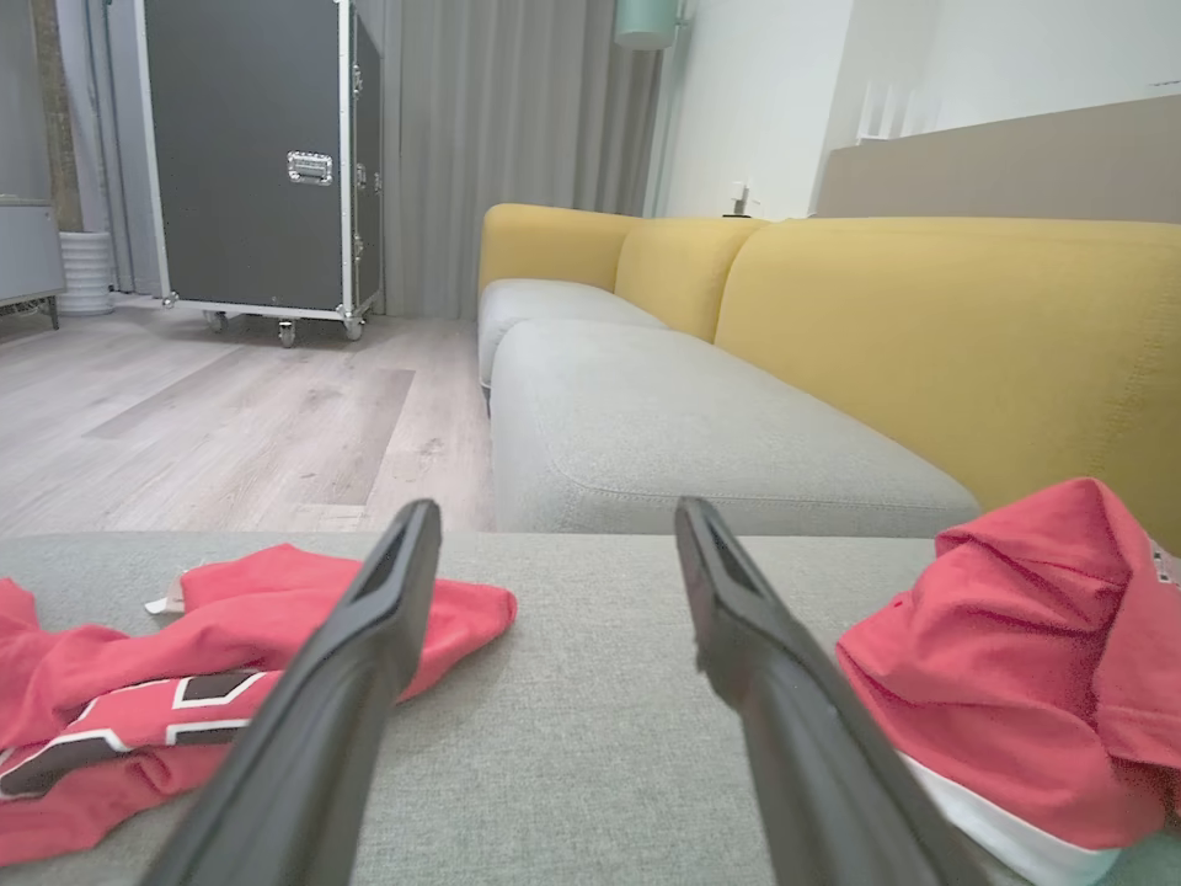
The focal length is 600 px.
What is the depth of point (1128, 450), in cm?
64.9
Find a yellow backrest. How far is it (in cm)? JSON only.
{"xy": [998, 332], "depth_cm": 78.0}
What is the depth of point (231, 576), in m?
0.281
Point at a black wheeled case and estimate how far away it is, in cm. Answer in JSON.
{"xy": [257, 147], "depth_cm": 215.3}
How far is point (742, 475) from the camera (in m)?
0.677
